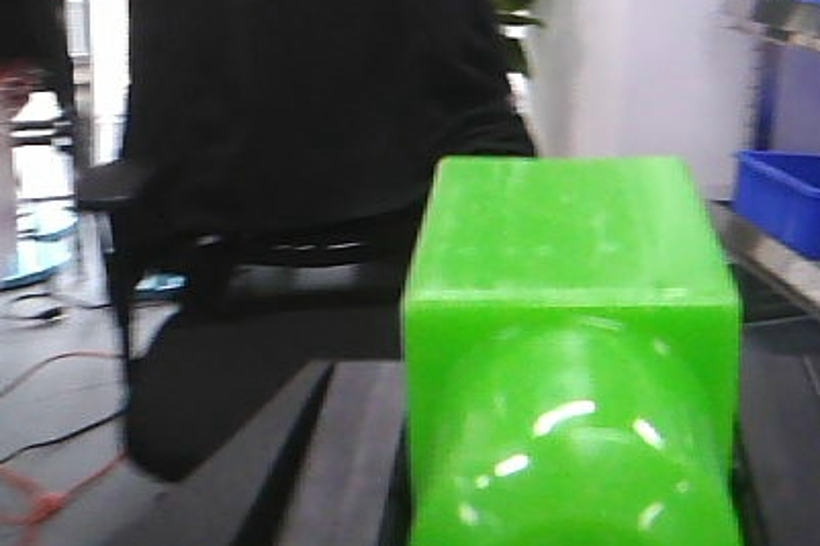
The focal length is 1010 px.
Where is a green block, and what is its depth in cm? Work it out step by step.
Position in the image: (573, 285)
Endpoints: (408, 416), (737, 413)
Size in pixels = sqrt((737 - 408)^2 + (416 - 413)^2) = 329 px
Physical size: about 2.8 cm
Distance from the camera = focal length * physical size / size in pixels = 1010 * 2.8 / 329 = 8.6 cm
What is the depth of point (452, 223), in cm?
9.8
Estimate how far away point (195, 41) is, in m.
1.544
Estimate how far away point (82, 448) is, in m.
1.921
